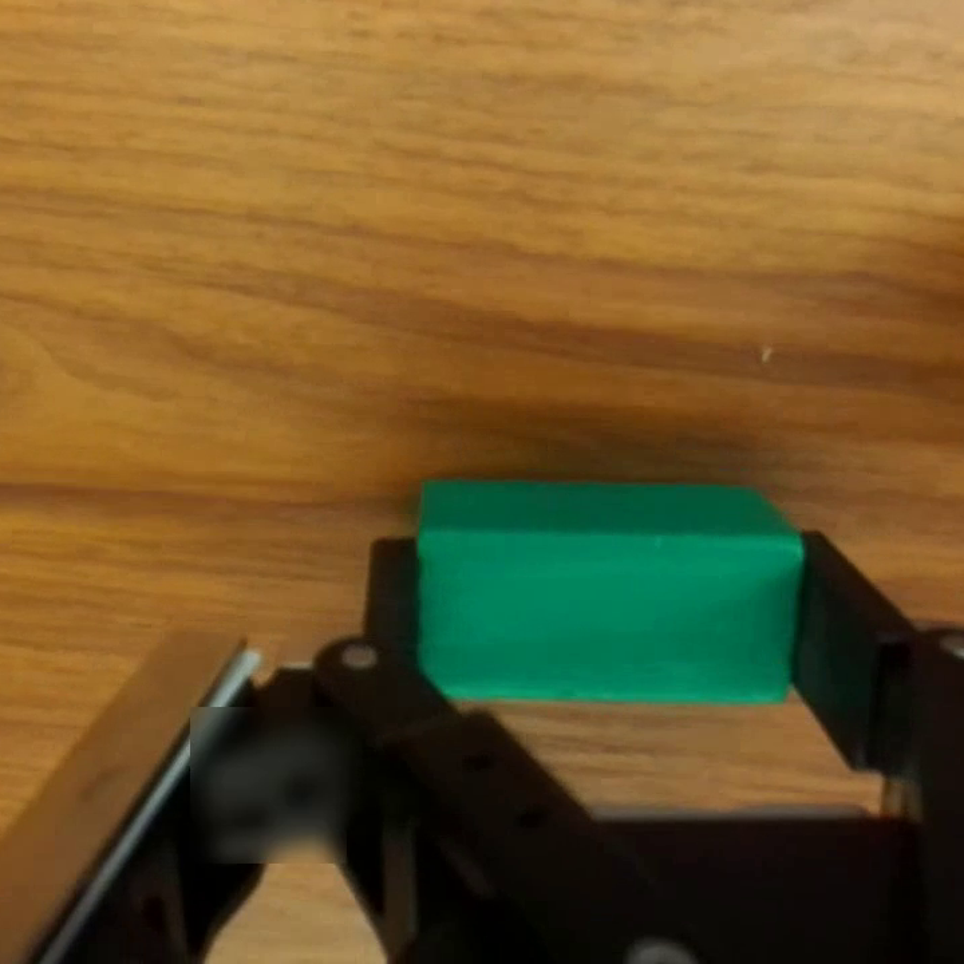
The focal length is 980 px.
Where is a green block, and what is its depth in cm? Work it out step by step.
Position in the image: (607, 616)
Opposite edges: (608, 701), (612, 483)
Apparent span = sqrt((612 - 608)^2 + (701 - 483)^2) = 218 px
True span ≈ 3.7 cm
Distance from the camera = focal length * true span / apparent span = 980 * 3.7 / 218 = 16.6 cm
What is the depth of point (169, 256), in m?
0.172
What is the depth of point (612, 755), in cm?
19.6
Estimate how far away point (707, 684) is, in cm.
15.5
